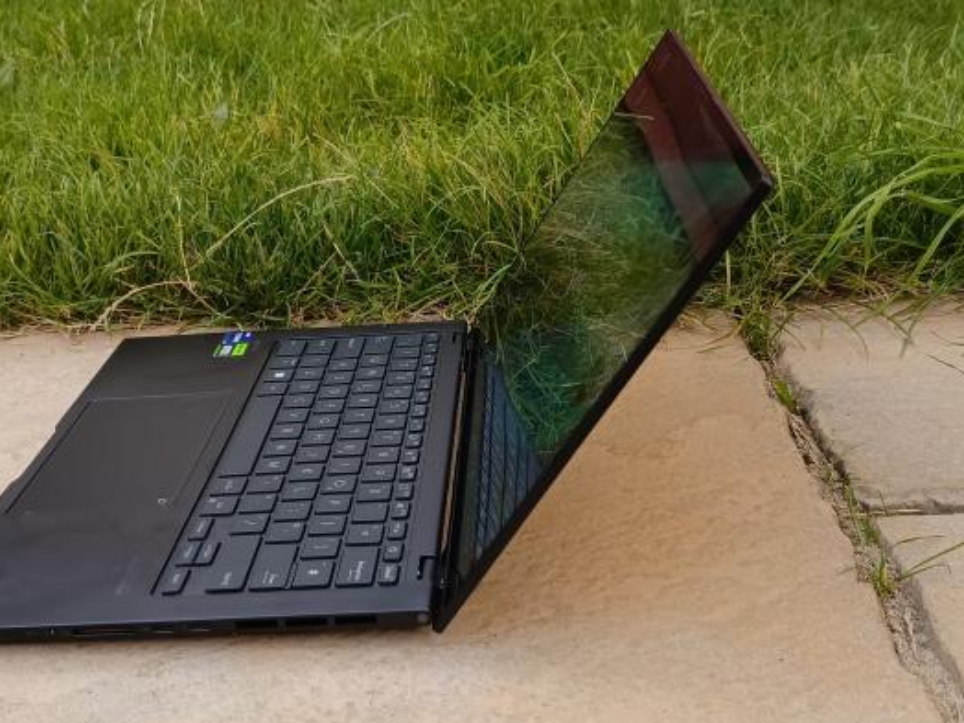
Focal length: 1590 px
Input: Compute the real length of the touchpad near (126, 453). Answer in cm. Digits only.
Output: 12.9
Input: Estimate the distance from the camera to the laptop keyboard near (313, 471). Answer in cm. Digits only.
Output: 79.2
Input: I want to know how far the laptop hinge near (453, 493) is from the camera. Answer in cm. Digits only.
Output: 76.3
